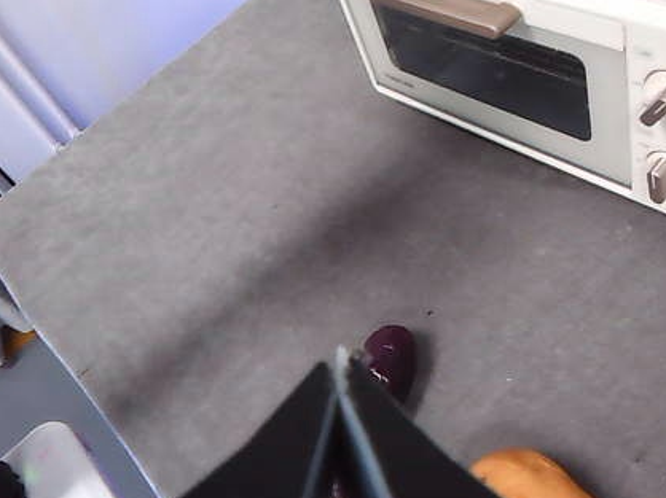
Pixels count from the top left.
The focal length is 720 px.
The distance from the camera to the point at (x=169, y=26) is 1603 millimetres.
The point at (x=113, y=172) sits 845 millimetres from the camera.
The depth of the point at (x=340, y=492) is 117 millimetres.
Between the point at (x=397, y=0) and the point at (x=40, y=298), the one that comes first in depth is the point at (x=397, y=0).
The point at (x=352, y=311) sits 621 millimetres from the camera.
Straight-line distance, the point at (x=40, y=298) to the point at (x=340, y=492): 712 millimetres.
